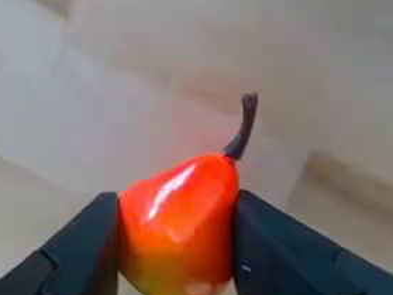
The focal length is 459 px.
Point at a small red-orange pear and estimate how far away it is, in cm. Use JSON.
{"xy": [182, 231], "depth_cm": 9.4}
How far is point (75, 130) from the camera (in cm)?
12.9
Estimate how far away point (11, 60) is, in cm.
12.8
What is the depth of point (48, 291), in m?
0.06
